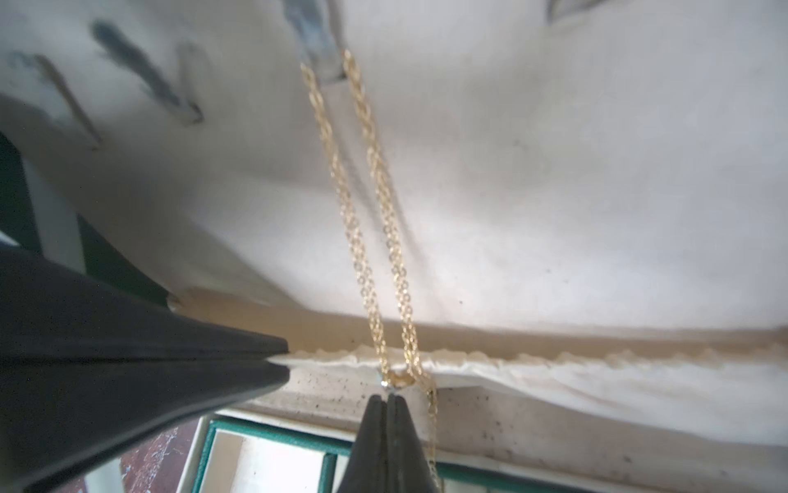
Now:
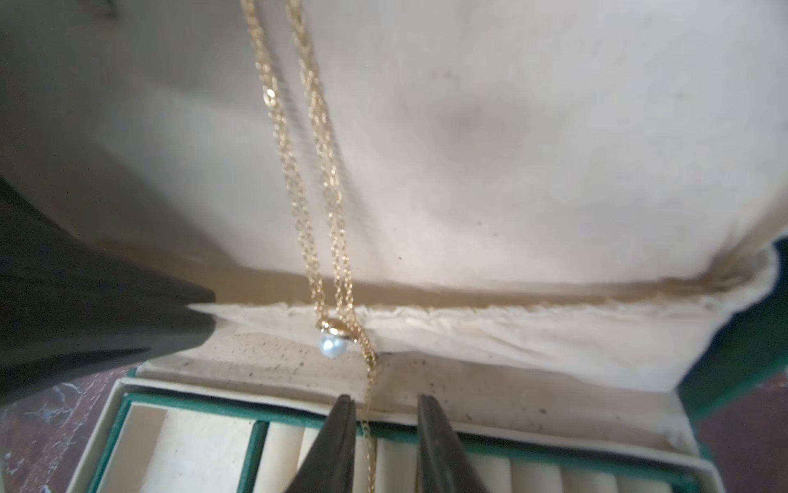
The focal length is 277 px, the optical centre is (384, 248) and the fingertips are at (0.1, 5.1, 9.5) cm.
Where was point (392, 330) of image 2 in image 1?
[457, 376]
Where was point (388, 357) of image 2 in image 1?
[449, 392]
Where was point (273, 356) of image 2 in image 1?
[335, 388]
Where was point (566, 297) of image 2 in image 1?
[653, 342]
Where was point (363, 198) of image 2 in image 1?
[423, 252]
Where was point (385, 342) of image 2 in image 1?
[448, 381]
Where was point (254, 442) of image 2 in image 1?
[325, 473]
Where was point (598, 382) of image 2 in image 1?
[697, 435]
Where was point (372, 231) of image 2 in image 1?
[433, 280]
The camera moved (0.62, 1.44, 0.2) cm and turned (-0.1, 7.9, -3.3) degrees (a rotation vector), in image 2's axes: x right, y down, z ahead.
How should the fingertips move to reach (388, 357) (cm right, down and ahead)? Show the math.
Match in image 1: (449, 392)
Lens distortion: small
Without the rotation = (449, 392) rotated by (0.1, -7.9, 3.3) degrees = (402, 391)
Parallax in y = 391 − 357 = 34 px
Pixels from centre = 391 − 248 = 143 px
Depth = (focal length × move down − pixels from centre × move ahead) ÷ parallax = (277 × 1.44 − 143 × 0.2) ÷ 34 = (398.88 − 28.6) ÷ 34 = 370.28 ÷ 34 = 10.9 cm
Right of the camera ≈ 0.2 cm
Down from the camera ≈ 4.0 cm
Offset = (right, down, depth) − fingertips = (0.2, 4.0, 10.9) − (0.1, 5.1, 9.5) = (0.1, -1.1, 1.4) cm
Is that point where the fingertips would close? no
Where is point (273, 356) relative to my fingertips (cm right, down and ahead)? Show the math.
Match in image 1: (335, 388)
Lens distortion: small, but non-square pixels can throw off triangulation
Depth ≈ 12.7 cm
Right of the camera ≈ -5.1 cm
Down from the camera ≈ 4.6 cm
Offset = (right, down, depth) − fingertips = (-5.1, 4.6, 12.7) − (0.1, 5.1, 9.5) = (-5.2, -0.5, 3.2) cm
Is that point where the fingertips would close? no
